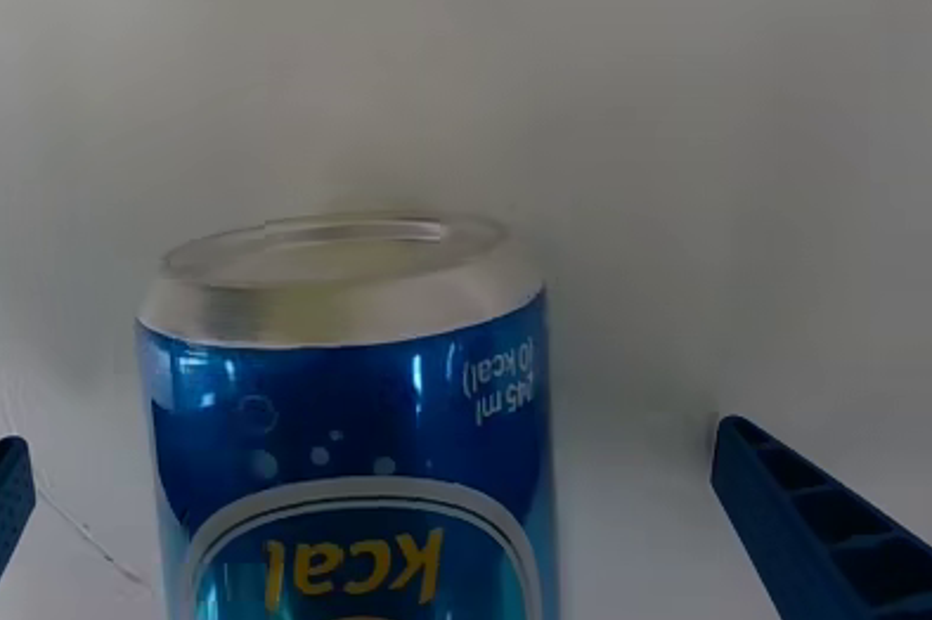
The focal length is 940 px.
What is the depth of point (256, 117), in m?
0.148
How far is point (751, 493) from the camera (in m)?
0.125
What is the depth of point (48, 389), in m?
0.162
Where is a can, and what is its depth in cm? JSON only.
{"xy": [356, 498], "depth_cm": 9.9}
